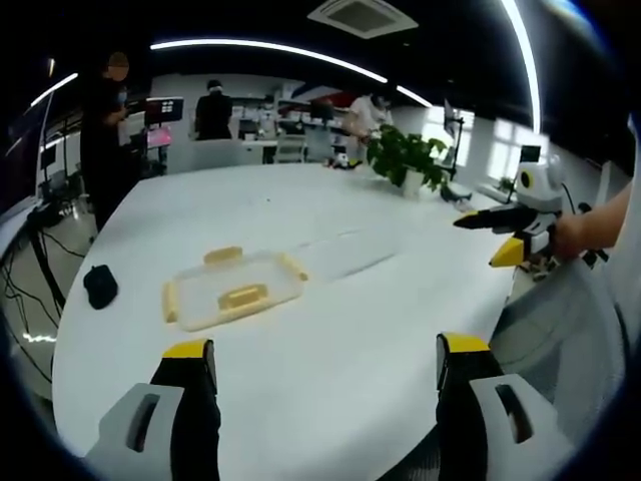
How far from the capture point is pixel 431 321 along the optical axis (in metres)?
0.251

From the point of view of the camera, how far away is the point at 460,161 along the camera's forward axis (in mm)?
4213

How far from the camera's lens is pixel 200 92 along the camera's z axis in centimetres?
295.2

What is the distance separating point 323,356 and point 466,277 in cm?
32.6

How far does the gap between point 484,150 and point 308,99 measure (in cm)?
436.2

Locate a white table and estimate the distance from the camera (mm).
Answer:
[331, 341], 217 mm

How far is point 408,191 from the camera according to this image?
79.0 centimetres

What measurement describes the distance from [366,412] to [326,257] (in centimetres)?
25.6

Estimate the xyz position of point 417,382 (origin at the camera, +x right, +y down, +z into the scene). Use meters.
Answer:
(0.095, 0.146, 0.171)

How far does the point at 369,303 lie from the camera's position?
276mm

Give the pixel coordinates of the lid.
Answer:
(232, 290)

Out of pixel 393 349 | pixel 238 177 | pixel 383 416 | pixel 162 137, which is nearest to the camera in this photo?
pixel 383 416

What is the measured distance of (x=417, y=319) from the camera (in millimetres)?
254

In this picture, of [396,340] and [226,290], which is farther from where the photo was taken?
[226,290]

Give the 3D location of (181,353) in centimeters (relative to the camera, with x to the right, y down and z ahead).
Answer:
(-6.7, 5.2, 7.2)

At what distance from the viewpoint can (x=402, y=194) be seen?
2.748ft

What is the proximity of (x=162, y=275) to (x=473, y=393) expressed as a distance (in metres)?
0.371

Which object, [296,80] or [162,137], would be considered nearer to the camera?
[162,137]

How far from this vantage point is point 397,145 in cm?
73.0

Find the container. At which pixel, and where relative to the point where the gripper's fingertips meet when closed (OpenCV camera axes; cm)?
(346, 259), offset (3.7, -2.0, 24.1)
